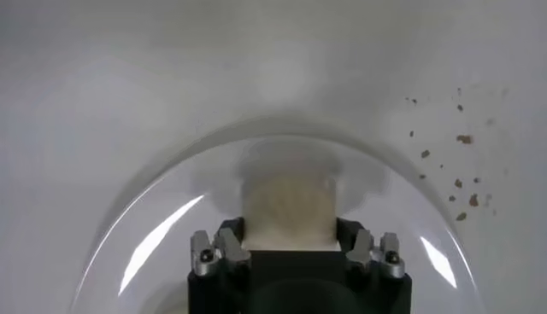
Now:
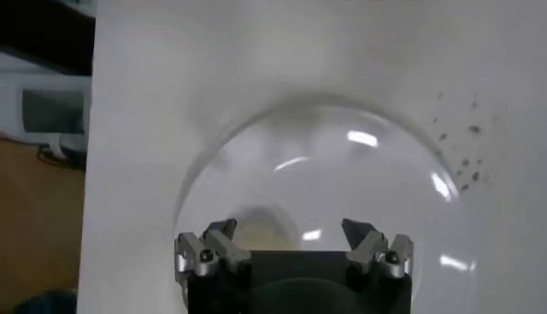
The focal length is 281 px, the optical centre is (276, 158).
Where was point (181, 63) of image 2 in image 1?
[72, 99]
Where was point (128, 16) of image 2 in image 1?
out of view
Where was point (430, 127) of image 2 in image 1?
[406, 144]
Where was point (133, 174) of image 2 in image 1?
[18, 253]
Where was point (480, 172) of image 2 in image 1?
[479, 195]
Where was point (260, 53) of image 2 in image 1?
[174, 74]
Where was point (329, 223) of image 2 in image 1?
hidden
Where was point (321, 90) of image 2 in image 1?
[259, 112]
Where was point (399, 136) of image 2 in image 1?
[364, 163]
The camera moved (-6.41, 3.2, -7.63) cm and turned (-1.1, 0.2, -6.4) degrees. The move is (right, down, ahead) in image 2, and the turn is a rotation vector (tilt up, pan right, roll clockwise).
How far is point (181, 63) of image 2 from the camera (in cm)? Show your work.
Match in image 1: (72, 99)
Lens distortion: small
Corrected for the turn = (72, 99) rotated by (1.1, -0.2, 6.4) degrees = (78, 71)
Parallax in x = 78 - 181 = -103 px
Pixels from centre = 78 - 276 = -198 px
Depth = (focal length · move right - pixels from centre · move ahead) / parallax = (281 · (-6.41) - (-198) · (-7.63)) / (-103) = (-1801.21 - 1510.74) / (-103) = -3311.95 / (-103) = 32.2 cm
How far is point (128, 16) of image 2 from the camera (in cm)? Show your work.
Match in image 1: out of view, so can't triangulate
Depth by eye ≈ 31.8 cm
